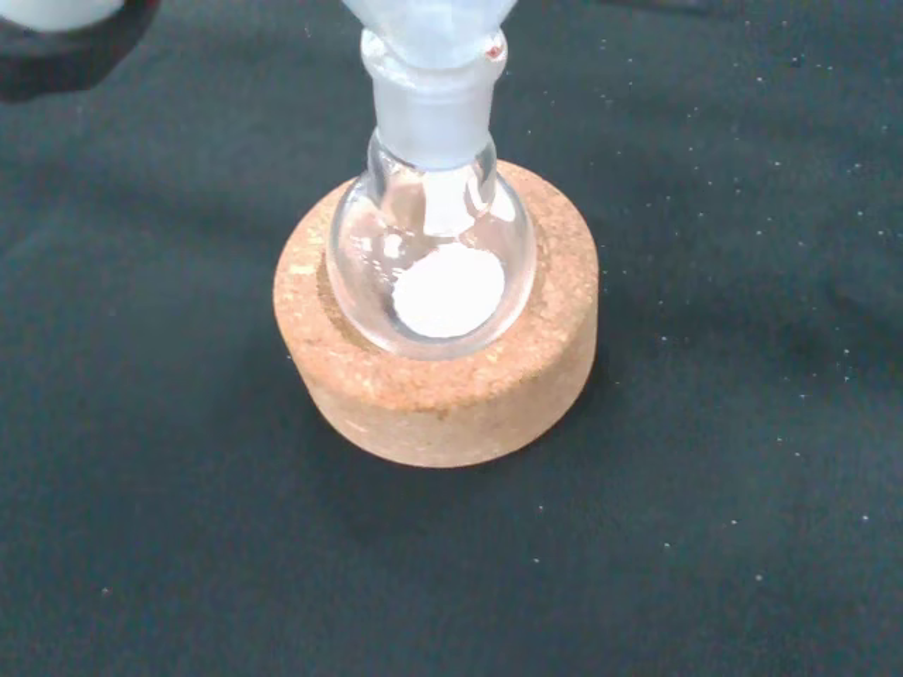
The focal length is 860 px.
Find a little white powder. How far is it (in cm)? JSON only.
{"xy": [447, 292], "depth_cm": 19.0}
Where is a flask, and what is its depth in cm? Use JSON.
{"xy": [429, 254], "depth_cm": 18.6}
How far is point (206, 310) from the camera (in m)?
0.243
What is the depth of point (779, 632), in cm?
18.1
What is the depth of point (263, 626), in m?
0.192
